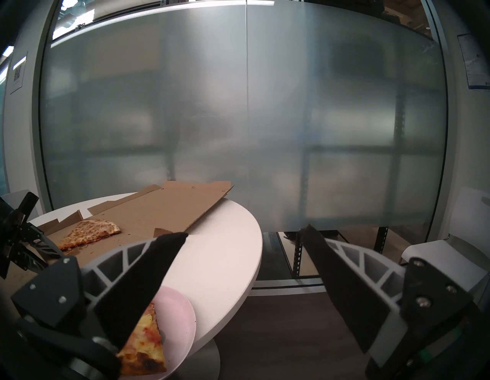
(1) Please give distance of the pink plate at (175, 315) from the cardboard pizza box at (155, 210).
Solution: approx 490 mm
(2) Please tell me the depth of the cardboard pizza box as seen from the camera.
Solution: Somewhere near 679 mm.
